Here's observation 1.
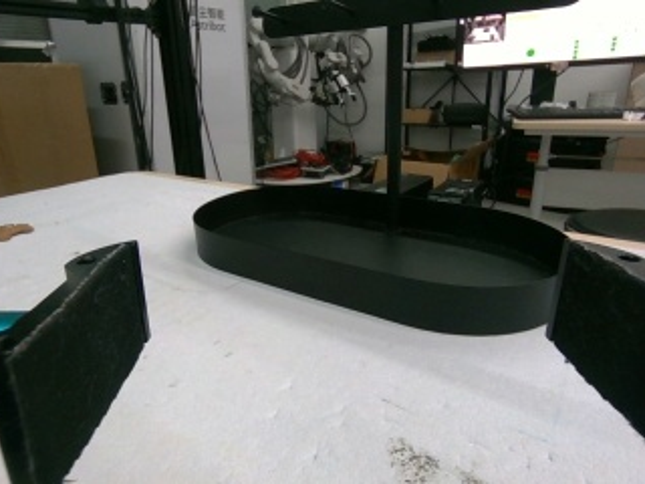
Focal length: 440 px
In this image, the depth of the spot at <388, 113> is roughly 36 centimeters.
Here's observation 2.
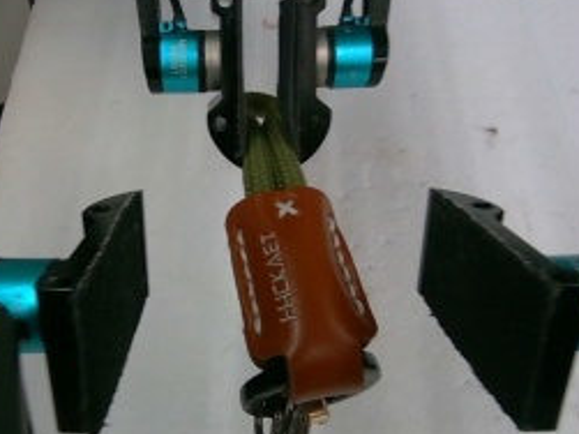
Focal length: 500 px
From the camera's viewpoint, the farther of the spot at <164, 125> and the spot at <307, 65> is the spot at <164, 125>.
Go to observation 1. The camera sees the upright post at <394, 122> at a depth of 36 centimeters.
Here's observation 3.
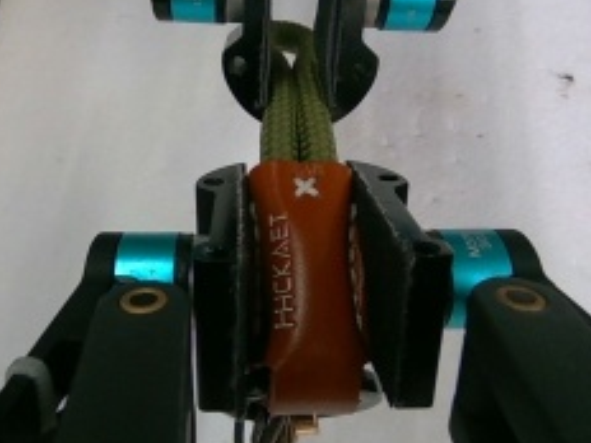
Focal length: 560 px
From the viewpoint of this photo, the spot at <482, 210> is 22 centimeters away.
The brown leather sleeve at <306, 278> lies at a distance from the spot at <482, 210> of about 15 centimeters.
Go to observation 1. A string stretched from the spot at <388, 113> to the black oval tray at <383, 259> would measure 12 centimeters.
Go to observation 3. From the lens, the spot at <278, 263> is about 8 centimeters away.
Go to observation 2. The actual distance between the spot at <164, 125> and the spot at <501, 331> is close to 21 centimeters.
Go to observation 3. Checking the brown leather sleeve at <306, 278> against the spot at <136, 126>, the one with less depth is the brown leather sleeve at <306, 278>.
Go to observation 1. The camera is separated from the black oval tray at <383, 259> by 34 centimeters.
